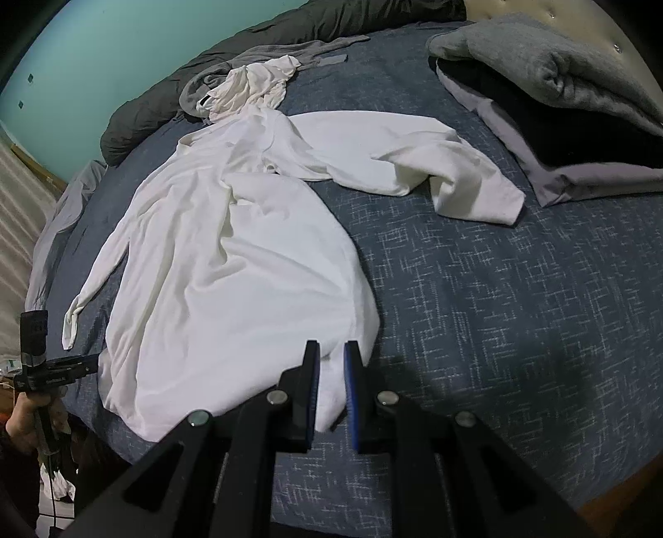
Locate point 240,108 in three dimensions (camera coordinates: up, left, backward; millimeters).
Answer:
(413, 212, -462)

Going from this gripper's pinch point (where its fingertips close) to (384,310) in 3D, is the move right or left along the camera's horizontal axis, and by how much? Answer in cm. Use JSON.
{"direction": "right", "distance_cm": 3.5}

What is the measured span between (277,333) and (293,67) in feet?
2.190

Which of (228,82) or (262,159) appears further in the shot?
(228,82)

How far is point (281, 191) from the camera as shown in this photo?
0.268 m

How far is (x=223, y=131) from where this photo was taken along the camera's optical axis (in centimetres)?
43.9

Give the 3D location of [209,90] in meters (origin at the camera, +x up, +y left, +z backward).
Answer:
(0.560, 0.352, -0.506)

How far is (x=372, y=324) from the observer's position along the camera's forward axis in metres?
0.165

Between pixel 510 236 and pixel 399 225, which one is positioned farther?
pixel 399 225

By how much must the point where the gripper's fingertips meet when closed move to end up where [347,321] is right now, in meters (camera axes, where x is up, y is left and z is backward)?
(0.012, -0.009, -0.043)

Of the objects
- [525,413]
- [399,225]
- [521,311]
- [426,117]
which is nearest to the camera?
[525,413]

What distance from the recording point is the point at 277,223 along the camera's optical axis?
0.823 feet

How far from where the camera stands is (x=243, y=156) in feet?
1.097

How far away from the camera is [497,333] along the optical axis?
13.5 cm

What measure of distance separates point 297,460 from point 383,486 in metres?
0.061

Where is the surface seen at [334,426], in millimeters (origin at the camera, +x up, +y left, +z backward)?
(-91, -1, -148)

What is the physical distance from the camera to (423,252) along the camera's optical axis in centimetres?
18.3

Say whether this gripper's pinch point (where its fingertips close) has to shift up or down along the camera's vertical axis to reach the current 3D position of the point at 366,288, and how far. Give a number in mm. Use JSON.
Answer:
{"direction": "up", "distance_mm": 34}

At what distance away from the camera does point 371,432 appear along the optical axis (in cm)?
6.7

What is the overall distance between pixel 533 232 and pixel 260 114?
479 millimetres

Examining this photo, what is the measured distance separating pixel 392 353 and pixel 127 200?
77.8 centimetres

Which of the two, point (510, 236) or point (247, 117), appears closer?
point (510, 236)

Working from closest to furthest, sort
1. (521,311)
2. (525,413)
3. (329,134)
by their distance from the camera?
(525,413)
(521,311)
(329,134)

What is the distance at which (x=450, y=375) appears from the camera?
0.137m

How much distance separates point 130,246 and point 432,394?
0.527 m

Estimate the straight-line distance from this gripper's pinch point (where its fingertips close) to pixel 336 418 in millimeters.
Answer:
51

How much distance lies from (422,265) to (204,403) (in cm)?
21.0
